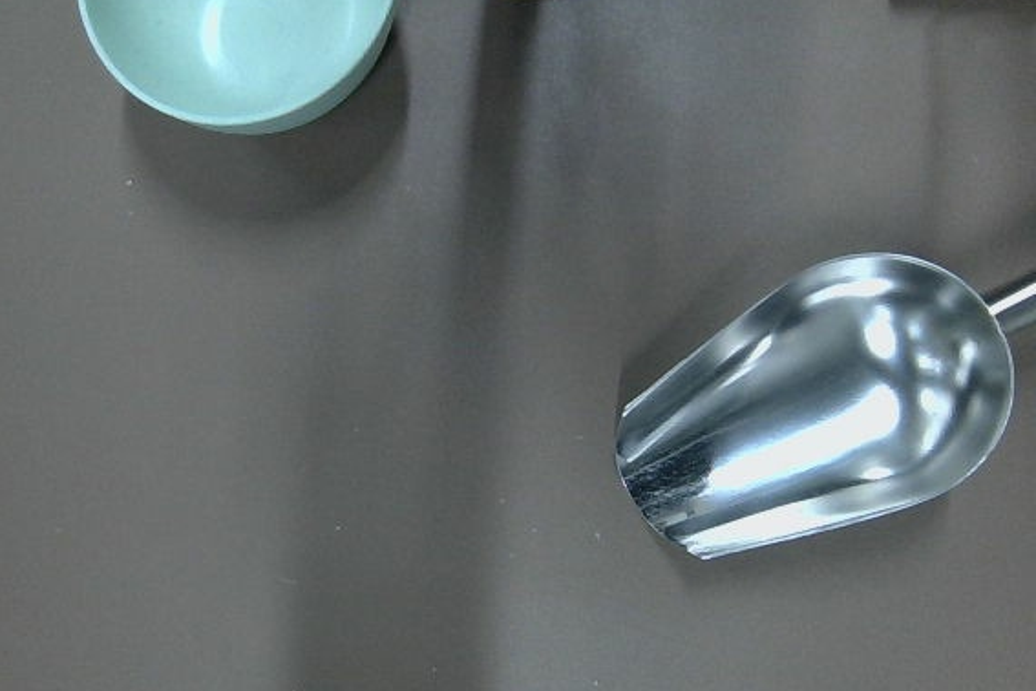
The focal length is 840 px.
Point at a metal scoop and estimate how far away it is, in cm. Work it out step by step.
Location: (856, 393)
Edge pixels: (799, 275), (868, 518)
Size in the image = √((868 − 799)² + (518 − 275)²) = 253 px
Physical size ≈ 9.9 cm
Depth = focal length × physical size / size in the image = 840 × 9.9 / 253 = 32.9 cm
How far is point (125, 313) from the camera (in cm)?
39.4
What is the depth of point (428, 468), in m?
0.38
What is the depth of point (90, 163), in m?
0.40
